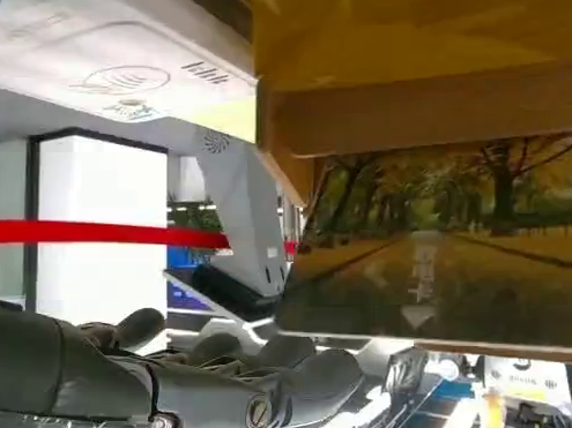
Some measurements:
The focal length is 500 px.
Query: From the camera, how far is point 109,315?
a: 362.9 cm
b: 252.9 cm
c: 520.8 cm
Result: a
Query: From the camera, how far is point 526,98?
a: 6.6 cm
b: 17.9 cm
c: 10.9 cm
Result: c
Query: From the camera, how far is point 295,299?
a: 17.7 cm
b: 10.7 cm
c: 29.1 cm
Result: b
